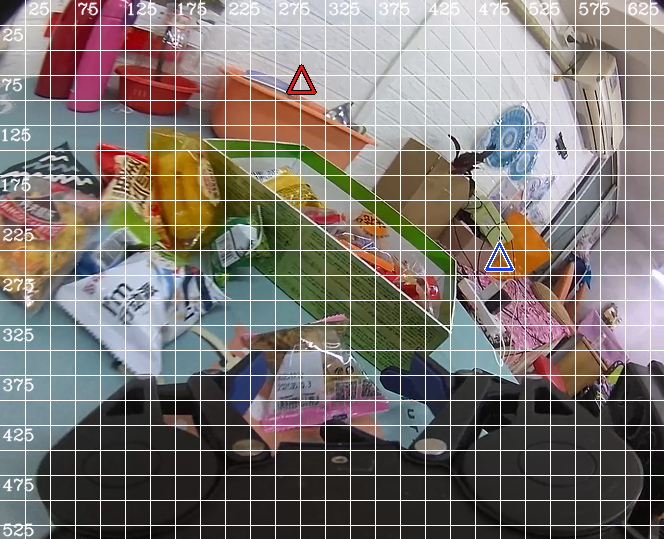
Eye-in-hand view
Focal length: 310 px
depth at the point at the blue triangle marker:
121cm.
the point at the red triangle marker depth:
62cm.
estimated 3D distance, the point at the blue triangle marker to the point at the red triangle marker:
105cm.
